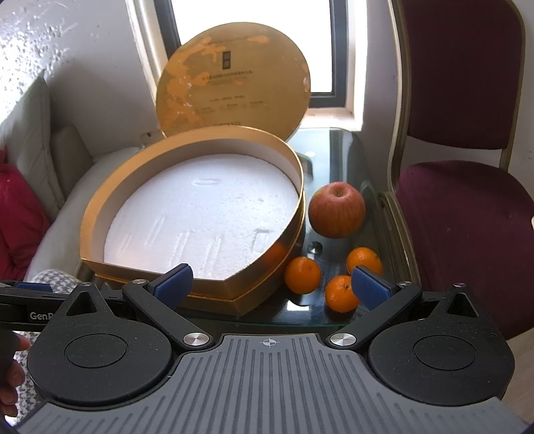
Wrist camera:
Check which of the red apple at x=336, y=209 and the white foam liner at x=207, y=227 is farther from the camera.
the white foam liner

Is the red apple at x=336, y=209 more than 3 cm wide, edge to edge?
yes

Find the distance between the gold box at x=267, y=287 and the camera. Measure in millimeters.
around 295 mm

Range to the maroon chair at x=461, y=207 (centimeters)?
around 33.9 cm

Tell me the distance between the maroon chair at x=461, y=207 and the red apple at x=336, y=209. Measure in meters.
around 0.240 m

